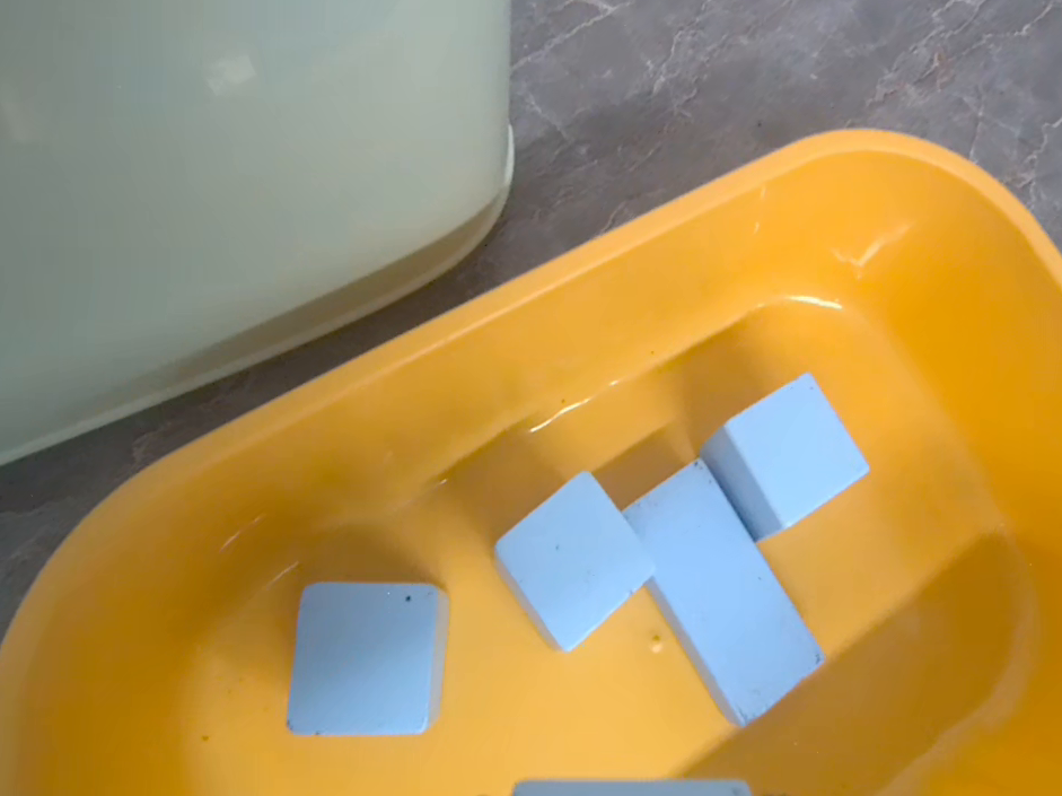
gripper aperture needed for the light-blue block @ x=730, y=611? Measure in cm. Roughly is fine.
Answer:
Best guess: 3 cm.
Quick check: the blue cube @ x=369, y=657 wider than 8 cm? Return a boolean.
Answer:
false
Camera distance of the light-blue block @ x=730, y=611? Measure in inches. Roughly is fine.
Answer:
Around 8 in.
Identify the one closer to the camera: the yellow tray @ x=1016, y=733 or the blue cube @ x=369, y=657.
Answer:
Going with the blue cube.
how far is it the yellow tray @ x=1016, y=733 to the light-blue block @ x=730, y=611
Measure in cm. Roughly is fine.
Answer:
That's roughly 9 cm.
